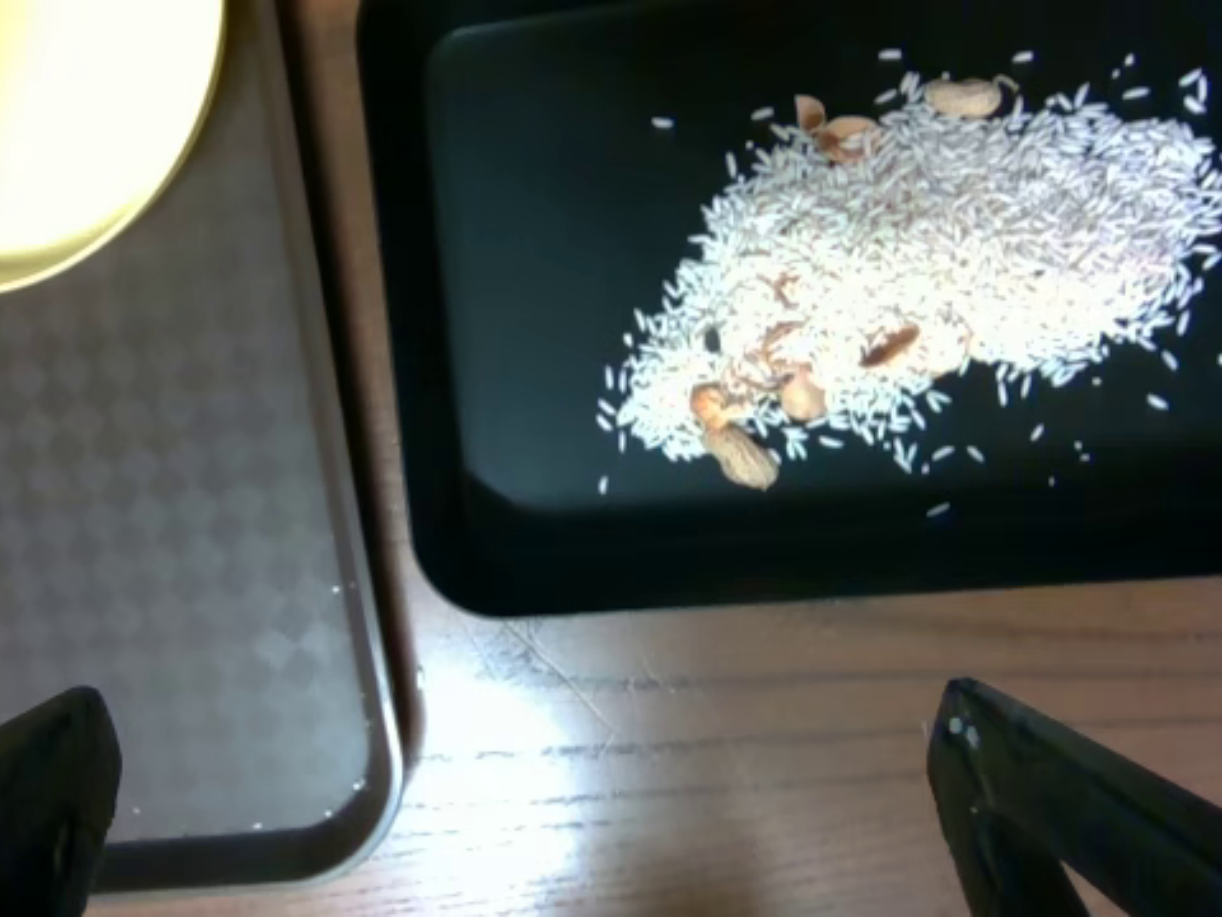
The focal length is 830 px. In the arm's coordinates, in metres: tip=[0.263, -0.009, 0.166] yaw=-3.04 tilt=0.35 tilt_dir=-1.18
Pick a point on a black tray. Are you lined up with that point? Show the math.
Black tray: pixel (546, 194)
Spot straight below the gripper: (566, 512)
Offset right in the picture ≈ -0.008 m
Offset up in the picture ≈ 0.100 m
Picture right, in the arm's axes = (cos(yaw), sin(yaw)) = (cos(-3.04), sin(-3.04)) = (-0.995, -0.101)
Picture up, in the arm's axes = (-sin(yaw), cos(yaw)) = (0.101, -0.995)
Move = offset right × picture right + offset up × picture up = -0.008 × (-0.995, -0.101) + 0.100 × (0.101, -0.995) = (0.018, -0.099) m
Target = tip + move = (0.263, -0.009) + (0.018, -0.099) = (0.281, -0.108) m
Length of the move = √(0.018² + (-0.099)²) = 0.101 m
Lined up (within 0.02 m)? 0.101 ≥ 0.02, so no
